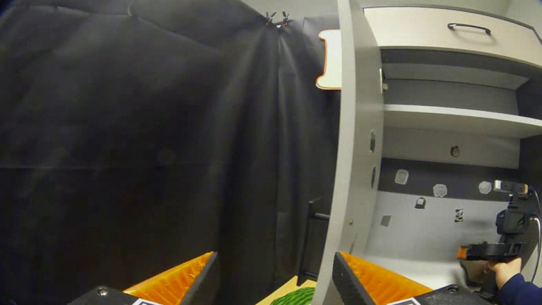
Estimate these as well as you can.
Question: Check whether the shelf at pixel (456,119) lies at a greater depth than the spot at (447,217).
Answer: no

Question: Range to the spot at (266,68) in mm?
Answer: The camera is 974 millimeters from the spot at (266,68).

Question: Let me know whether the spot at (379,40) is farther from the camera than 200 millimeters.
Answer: yes

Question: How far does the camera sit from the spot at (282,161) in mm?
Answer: About 1019 millimeters.

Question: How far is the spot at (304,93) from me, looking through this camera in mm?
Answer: The spot at (304,93) sits about 977 millimeters away.

